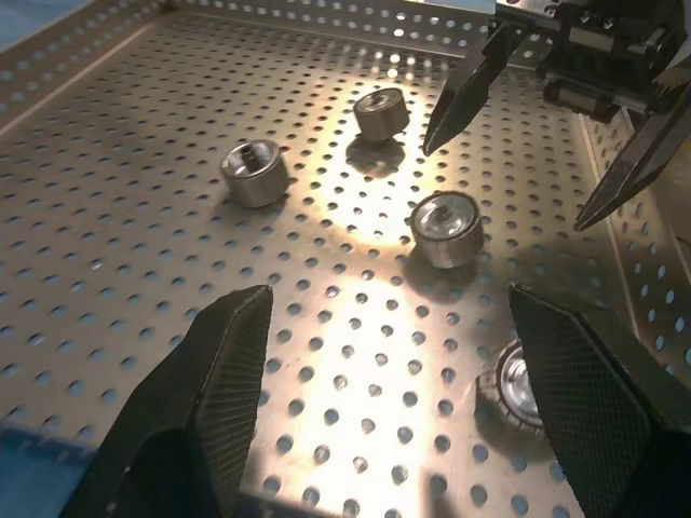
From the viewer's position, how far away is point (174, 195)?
0.257m

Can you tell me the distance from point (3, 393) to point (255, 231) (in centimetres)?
13.3

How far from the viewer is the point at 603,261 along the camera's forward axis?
0.772 ft

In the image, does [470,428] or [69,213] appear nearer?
[470,428]

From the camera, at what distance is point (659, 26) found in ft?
0.576

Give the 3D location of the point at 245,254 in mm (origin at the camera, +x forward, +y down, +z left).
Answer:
(229, -4, 53)

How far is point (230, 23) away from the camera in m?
0.420

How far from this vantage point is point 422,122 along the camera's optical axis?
12.58 inches

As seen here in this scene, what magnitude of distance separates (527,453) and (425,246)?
10.3 cm

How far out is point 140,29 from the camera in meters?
0.401

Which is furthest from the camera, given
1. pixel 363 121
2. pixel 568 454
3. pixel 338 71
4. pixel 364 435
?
pixel 338 71

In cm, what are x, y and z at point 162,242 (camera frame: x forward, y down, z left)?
(23.1, -1.0, 10.0)

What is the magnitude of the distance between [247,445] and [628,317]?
20.9cm

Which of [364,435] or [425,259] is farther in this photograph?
[425,259]

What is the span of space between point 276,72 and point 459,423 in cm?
31.1

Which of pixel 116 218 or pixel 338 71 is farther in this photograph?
pixel 338 71

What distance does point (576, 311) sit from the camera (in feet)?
0.255

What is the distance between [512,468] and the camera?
16.2 cm

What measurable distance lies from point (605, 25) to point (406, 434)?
0.195 m

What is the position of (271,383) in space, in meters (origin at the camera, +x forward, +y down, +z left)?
(0.181, 0.052, 0.031)

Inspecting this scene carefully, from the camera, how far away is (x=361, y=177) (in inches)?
10.81

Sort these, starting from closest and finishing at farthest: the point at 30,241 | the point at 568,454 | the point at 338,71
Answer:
1. the point at 568,454
2. the point at 30,241
3. the point at 338,71

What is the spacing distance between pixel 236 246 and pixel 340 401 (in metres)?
0.104
